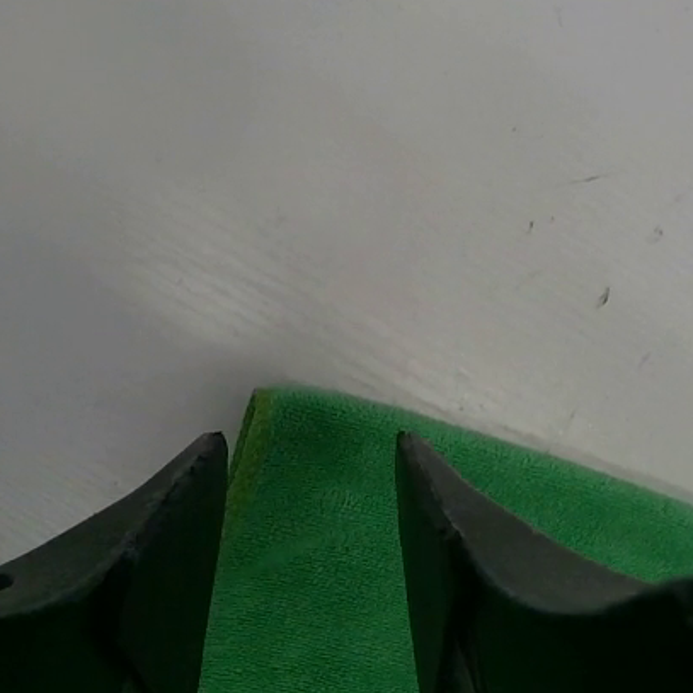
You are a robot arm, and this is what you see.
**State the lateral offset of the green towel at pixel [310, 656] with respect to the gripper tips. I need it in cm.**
0.3 cm left

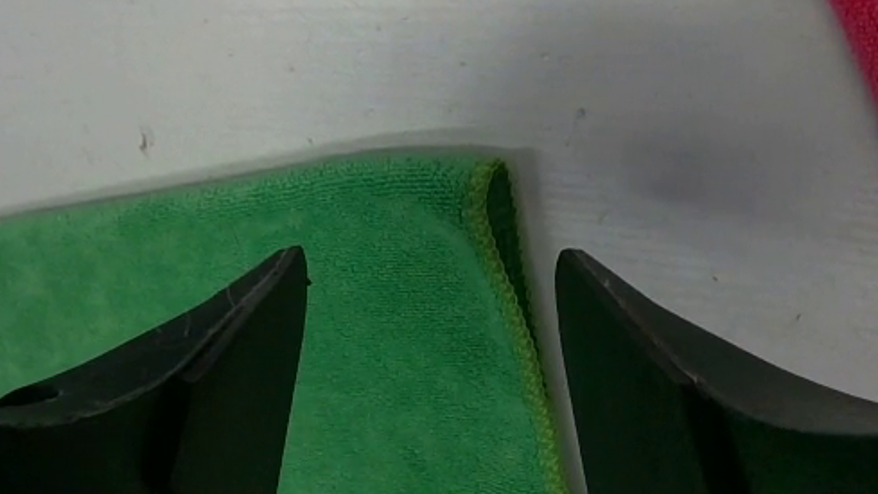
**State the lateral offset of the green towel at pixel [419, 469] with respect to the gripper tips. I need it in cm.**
0.4 cm left

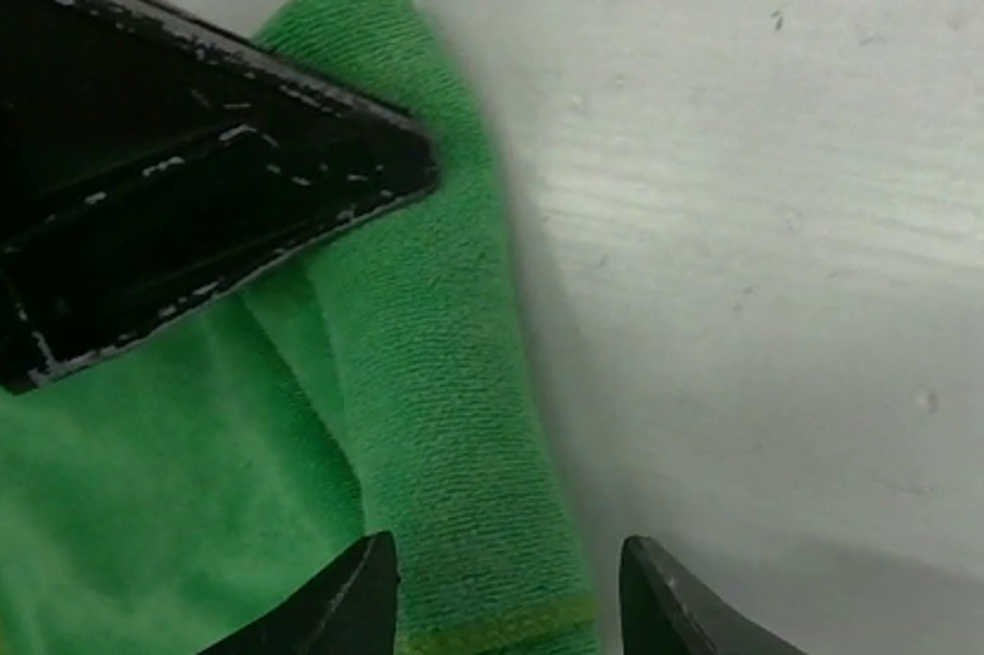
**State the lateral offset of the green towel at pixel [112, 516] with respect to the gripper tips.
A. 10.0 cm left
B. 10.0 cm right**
A.

